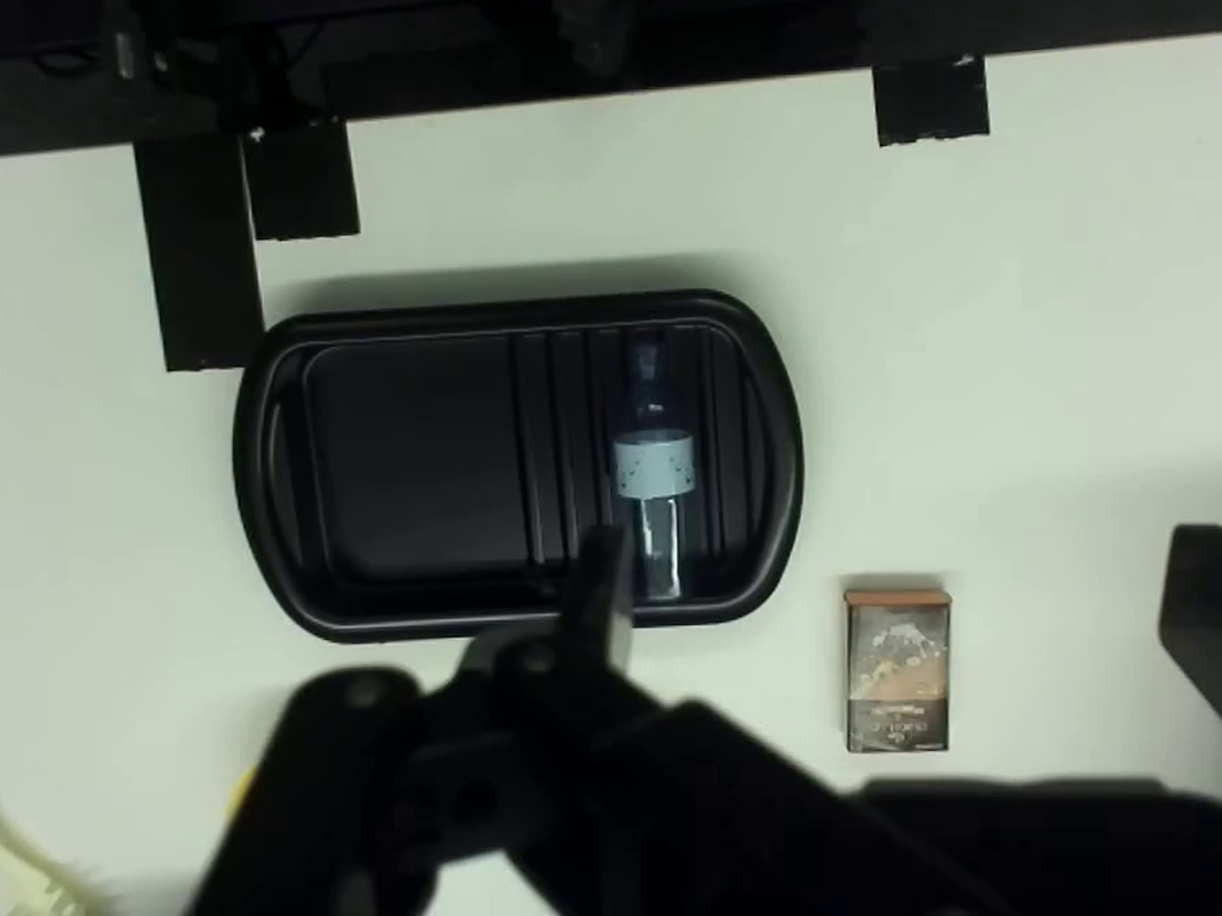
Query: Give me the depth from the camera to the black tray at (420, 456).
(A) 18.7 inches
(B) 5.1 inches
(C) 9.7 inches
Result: A
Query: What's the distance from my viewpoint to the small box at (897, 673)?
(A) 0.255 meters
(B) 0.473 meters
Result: B
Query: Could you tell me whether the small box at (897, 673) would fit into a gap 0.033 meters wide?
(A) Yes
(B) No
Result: B
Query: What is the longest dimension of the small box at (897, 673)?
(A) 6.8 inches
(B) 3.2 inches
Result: B
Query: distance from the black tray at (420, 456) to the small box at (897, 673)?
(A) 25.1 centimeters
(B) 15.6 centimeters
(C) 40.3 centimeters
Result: A
